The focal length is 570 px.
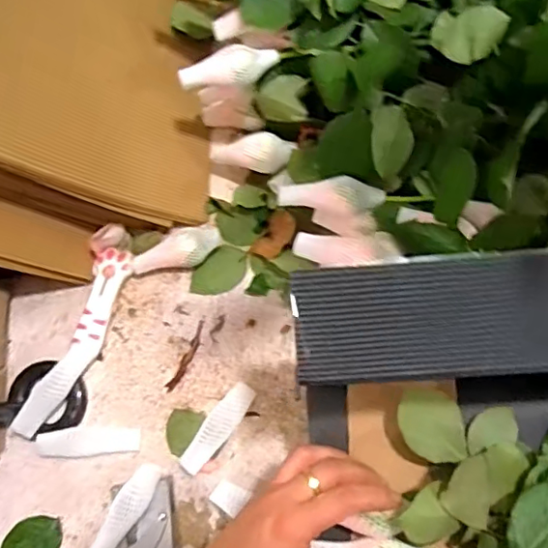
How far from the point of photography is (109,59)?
0.52 meters

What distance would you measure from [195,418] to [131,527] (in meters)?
0.10

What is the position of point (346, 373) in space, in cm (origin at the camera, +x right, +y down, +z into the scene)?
(4.2, 5.7, 32.1)

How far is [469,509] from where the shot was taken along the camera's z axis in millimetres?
361

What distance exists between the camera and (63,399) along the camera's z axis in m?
0.53

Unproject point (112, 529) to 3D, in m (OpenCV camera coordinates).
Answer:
(-0.129, 0.207, 0.471)

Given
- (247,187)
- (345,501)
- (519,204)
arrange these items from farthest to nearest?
(247,187)
(519,204)
(345,501)

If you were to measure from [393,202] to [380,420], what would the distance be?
0.18m

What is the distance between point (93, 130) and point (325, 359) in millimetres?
315

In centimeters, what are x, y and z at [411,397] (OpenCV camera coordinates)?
(9.7, 8.7, 39.1)

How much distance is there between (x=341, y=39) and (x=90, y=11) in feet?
0.70

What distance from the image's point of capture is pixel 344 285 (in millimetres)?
311

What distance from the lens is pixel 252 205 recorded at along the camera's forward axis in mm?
555

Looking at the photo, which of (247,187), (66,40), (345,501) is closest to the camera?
(345,501)

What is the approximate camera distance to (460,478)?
356 mm

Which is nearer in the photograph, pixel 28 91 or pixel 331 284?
pixel 331 284

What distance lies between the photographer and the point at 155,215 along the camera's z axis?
53.9 cm

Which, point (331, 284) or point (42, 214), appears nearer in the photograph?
point (331, 284)

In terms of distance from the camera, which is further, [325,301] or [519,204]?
[519,204]

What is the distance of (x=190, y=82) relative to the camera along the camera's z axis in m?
0.48

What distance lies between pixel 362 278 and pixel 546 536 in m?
0.20

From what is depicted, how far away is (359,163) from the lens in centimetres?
46.2

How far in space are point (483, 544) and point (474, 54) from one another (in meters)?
0.38
